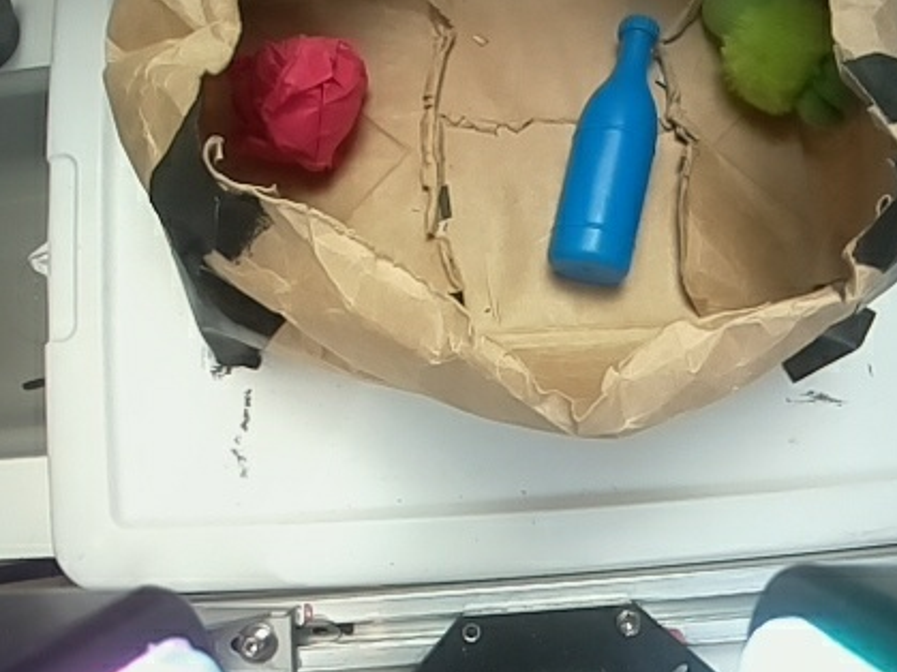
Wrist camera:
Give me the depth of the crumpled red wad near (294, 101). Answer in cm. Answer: Close to 25.8 cm.
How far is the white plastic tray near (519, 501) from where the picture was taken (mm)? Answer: I'd say 288 mm.
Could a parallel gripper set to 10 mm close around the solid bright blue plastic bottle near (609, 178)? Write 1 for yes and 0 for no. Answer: 0
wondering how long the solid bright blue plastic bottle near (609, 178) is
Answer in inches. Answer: I'd guess 4.5 in.
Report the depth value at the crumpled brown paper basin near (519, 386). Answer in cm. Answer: Looks like 17.3 cm.
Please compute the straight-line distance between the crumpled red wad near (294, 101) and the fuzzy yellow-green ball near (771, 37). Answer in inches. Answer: My estimate is 7.2 in.
